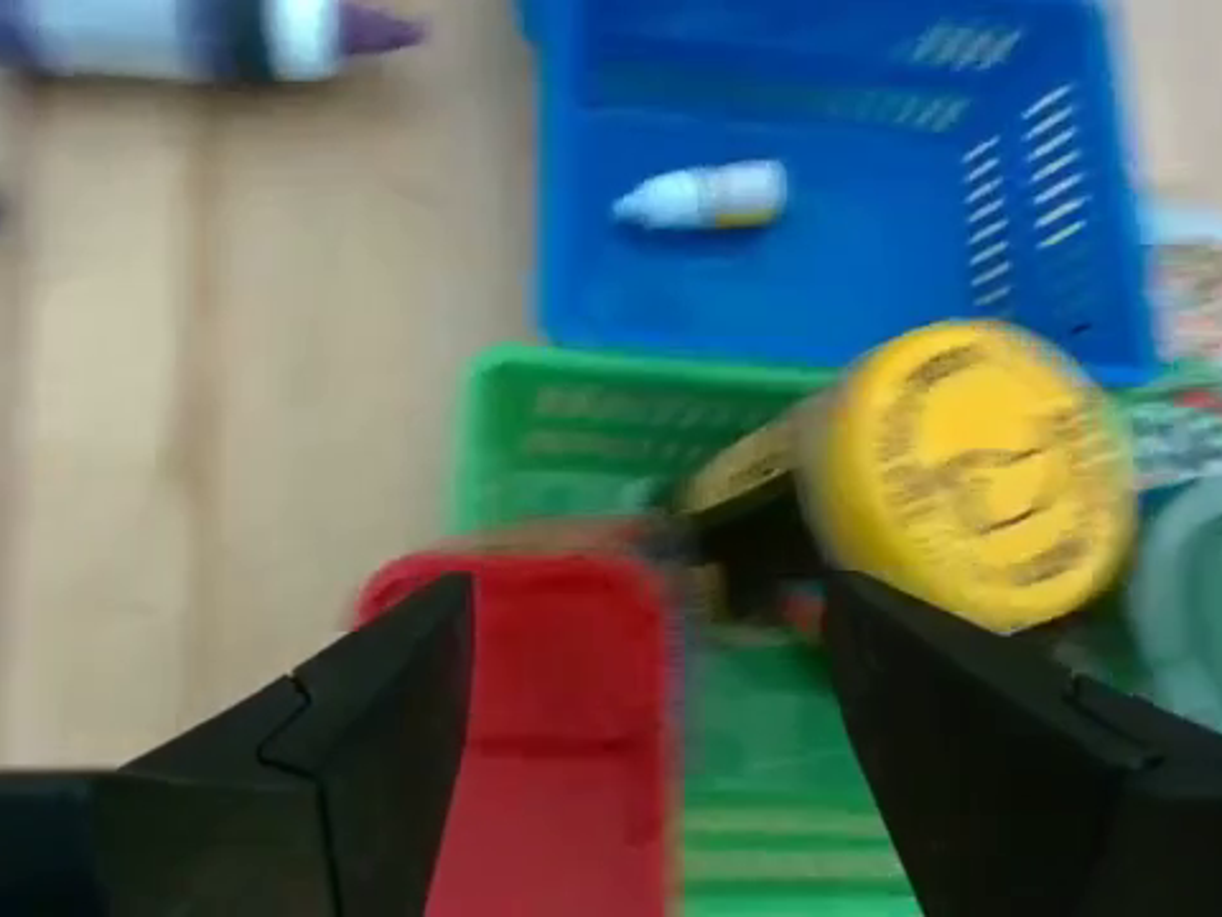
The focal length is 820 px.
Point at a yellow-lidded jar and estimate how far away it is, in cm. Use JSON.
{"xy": [978, 477], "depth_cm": 12.3}
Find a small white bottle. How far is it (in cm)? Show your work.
Location: (696, 194)
Edges: (611, 203), (786, 192)
Size in the image = √((786 − 611)² + (203 − 192)²) = 175 px
Real size ≈ 5.2 cm
Distance = focal length × real size ÷ size in the image = 820 × 5.2 ÷ 175 = 24.4 cm
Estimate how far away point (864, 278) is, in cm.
25.2
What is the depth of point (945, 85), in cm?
24.7
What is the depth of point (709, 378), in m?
0.18
